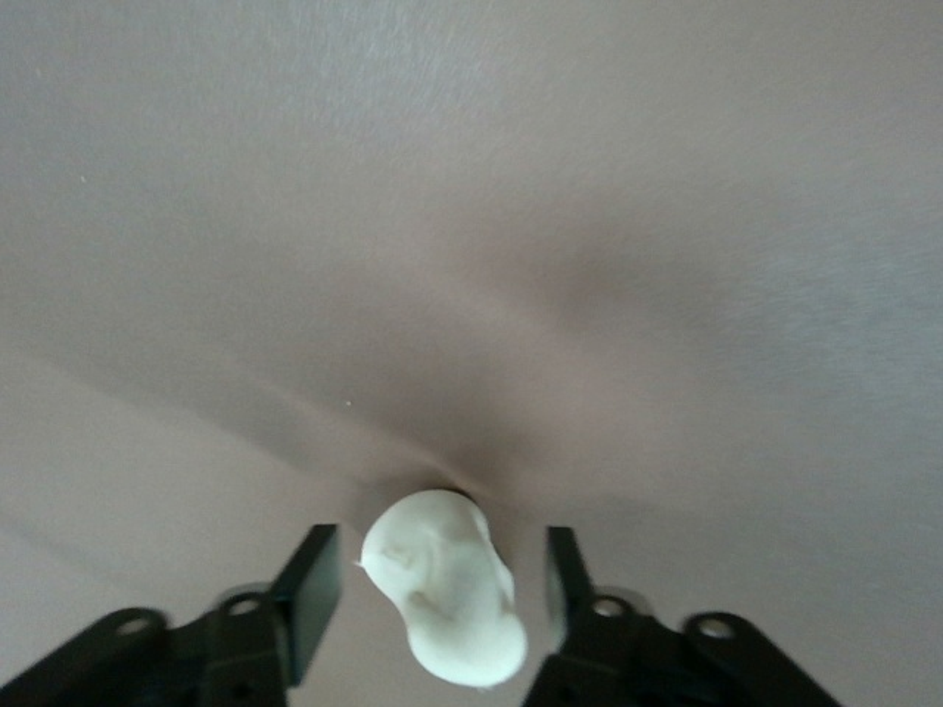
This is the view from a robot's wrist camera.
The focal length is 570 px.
0.01 m of clearance, enough for the bun?
(1) Yes
(2) No
Answer:
2
Need to know how long the bun is before moving on.
(1) 0.011 m
(2) 0.020 m
(3) 0.035 m
(4) 0.061 m
Answer:
4
